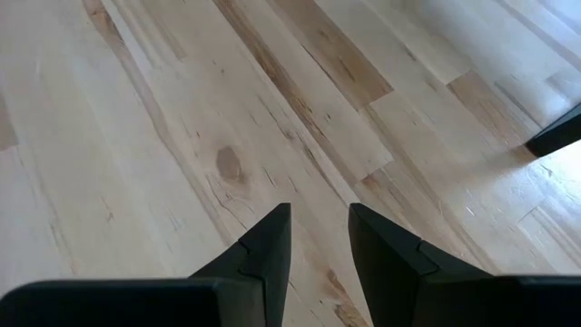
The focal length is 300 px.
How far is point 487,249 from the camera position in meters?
0.203

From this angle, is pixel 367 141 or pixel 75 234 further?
pixel 367 141

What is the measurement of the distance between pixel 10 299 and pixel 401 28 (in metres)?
0.320

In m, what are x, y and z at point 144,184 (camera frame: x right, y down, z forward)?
(-0.103, 0.015, 0.200)

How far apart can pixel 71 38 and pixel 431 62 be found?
315mm

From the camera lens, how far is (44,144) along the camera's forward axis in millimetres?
205

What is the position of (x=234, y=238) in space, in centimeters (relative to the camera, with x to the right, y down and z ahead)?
(-4.0, 4.9, 19.1)

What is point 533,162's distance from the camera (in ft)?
0.773

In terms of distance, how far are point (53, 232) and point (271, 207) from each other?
138mm

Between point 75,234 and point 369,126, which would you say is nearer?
point 75,234

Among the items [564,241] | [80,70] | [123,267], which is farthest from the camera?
[80,70]

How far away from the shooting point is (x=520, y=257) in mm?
203

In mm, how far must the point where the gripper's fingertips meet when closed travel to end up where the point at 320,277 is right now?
94

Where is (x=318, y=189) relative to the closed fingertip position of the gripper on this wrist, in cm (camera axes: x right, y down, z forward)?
(0.5, 0.0, 10.1)

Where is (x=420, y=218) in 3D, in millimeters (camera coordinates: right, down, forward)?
(89, 39, 208)

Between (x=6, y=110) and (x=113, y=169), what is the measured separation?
96mm

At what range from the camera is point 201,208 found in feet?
0.646

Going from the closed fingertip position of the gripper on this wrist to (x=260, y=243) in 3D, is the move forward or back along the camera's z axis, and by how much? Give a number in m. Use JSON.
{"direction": "back", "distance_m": 0.037}

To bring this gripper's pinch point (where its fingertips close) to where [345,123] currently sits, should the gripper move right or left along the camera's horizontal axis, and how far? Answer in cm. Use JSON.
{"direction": "right", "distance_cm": 2.9}

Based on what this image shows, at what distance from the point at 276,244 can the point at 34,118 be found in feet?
0.784

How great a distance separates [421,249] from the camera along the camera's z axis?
69 millimetres

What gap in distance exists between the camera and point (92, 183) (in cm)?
19.7

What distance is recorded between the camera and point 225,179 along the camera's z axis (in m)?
0.207

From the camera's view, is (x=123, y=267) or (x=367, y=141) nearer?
(x=123, y=267)

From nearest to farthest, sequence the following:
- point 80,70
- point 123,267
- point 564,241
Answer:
point 123,267, point 564,241, point 80,70

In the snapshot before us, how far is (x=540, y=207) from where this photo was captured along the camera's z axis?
22.0 cm

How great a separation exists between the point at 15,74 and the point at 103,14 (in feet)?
0.281
